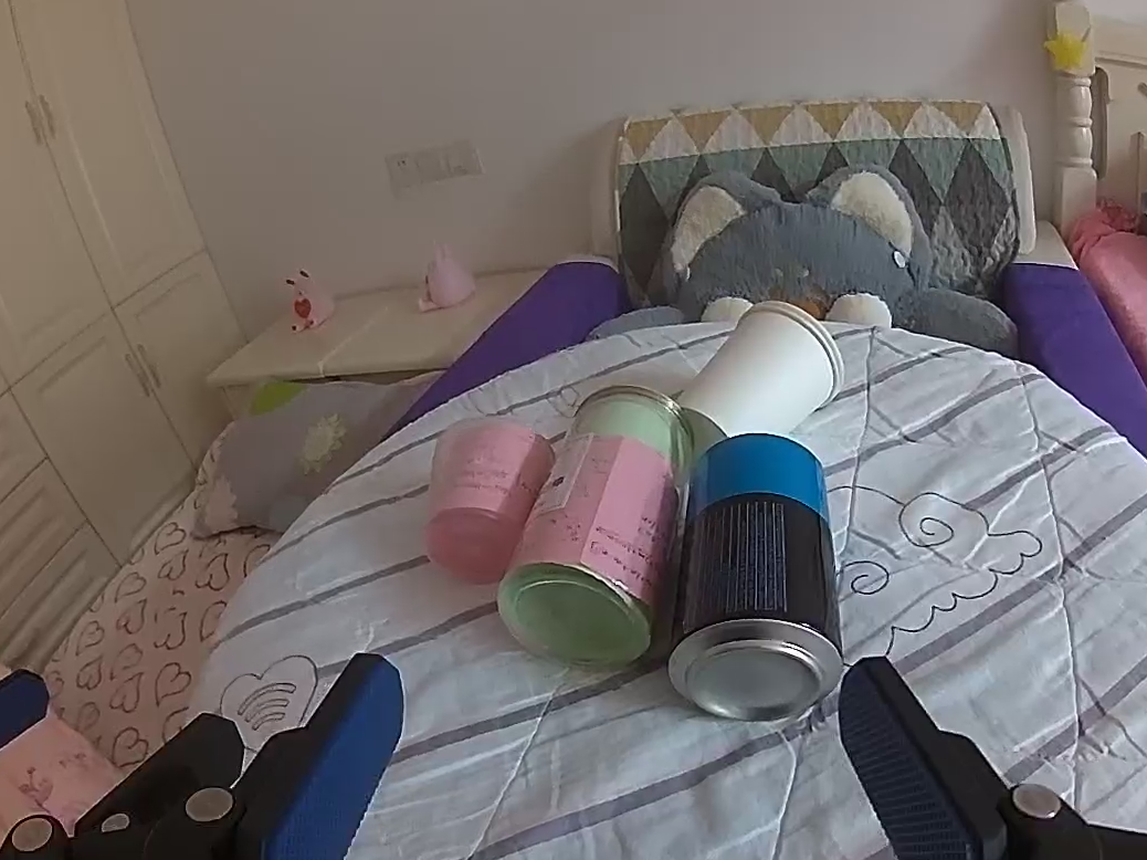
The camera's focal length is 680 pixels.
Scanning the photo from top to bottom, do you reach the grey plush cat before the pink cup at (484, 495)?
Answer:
Yes
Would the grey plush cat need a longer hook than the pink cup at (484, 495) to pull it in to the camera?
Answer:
Yes
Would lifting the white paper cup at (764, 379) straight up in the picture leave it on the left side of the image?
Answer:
No
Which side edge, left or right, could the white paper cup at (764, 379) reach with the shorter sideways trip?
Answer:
Right
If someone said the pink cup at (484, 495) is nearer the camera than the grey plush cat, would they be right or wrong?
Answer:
Right
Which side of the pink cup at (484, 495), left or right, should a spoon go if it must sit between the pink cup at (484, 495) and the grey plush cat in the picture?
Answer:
Right
